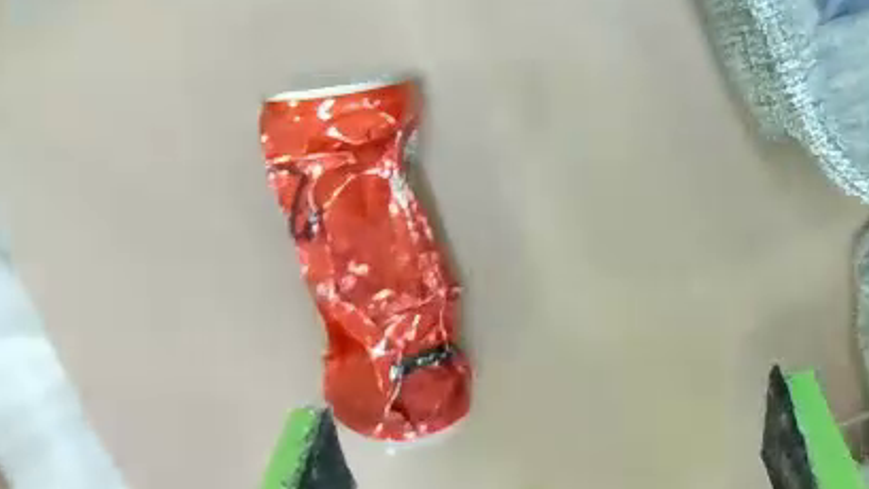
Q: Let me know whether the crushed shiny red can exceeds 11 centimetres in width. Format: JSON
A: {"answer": false}
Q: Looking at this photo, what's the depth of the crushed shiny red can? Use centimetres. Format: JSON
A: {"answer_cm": 23.9}
